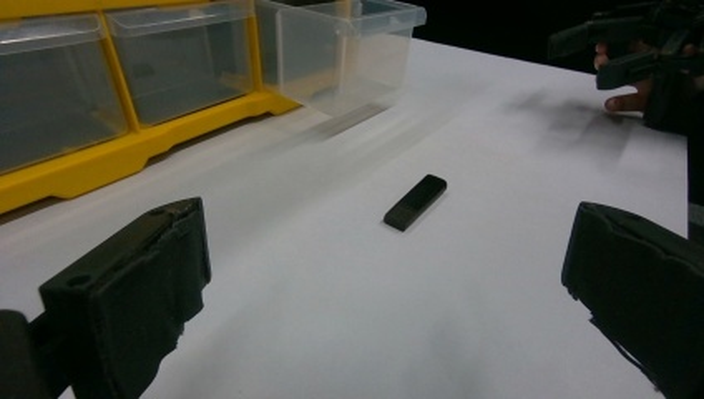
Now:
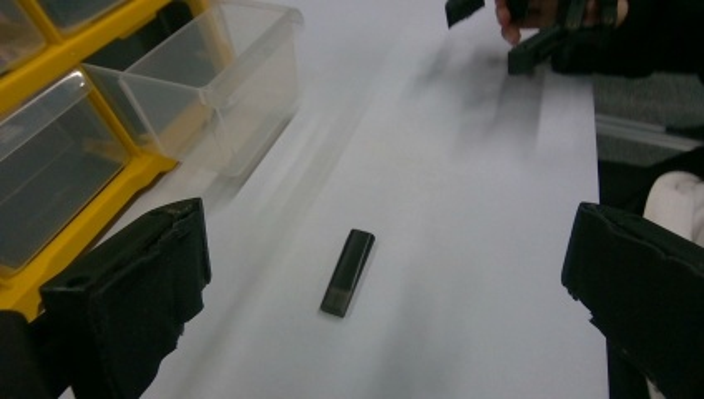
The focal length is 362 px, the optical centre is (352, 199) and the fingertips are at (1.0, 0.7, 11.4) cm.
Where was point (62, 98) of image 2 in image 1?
[222, 12]
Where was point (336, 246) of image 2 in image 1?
[409, 184]
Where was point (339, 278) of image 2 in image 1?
[408, 201]
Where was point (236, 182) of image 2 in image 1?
[330, 132]
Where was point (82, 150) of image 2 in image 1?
[217, 80]
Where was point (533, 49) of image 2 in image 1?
[624, 65]
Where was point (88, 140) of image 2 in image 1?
[226, 73]
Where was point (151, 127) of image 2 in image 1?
[282, 71]
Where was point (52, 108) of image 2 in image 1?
[209, 15]
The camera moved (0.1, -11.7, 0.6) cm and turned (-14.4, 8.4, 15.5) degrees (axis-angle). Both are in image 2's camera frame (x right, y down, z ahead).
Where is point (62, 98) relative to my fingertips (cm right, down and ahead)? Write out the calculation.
Same point in image 1: (222, 12)
Lens distortion: small
With the camera's turn undone = (222, 12) rotated by (14.4, -8.4, -15.5) degrees = (53, -81)
Disparity in y = -81 - 98 = -179 px
Pixels from centre = -81 - 199 = -280 px
Depth = (focal length * move down - pixels from centre * move ahead) / disparity = (362 * (-11.7) - (-280) * 0.6) / (-179) = (-4235.4 - (-168)) / (-179) = -4067.4 / (-179) = 22.7 cm
Right of the camera ~ -18.4 cm
Down from the camera ~ -6.4 cm
From the fingertips = (right, down, depth) - fingertips = (-18.4, -6.4, 22.7) - (1.0, 0.7, 11.4) = (-19.4, -7.1, 11.3) cm
Between the fingers? no
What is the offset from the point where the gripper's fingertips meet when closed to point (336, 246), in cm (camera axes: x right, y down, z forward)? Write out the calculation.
Same point in image 1: (409, 184)
Lens distortion: small
With the camera's turn undone = (409, 184) rotated by (14.4, -8.4, -15.5) degrees = (338, 83)
Disparity in y = 83 - 246 = -163 px
Pixels from centre = 83 - 199 = -116 px
Depth = (focal length * move down - pixels from centre * move ahead) / disparity = (362 * (-11.7) - (-116) * 0.6) / (-163) = (-4235.4 - (-69.6)) / (-163) = -4165.8 / (-163) = 25.6 cm
Right of the camera = (x - centre x) * depth / focal length = (336 - 352) * 25.6 / 362 = -1.1 cm
Down from the camera = (y - centre y) * depth / focal length = (246 - 199) * 25.6 / 362 = 3.3 cm
From the fingertips = (right, down, depth) - fingertips = (-1.1, 3.3, 25.6) - (1.0, 0.7, 11.4) = (-2.1, 2.6, 14.2) cm
Between the fingers? no
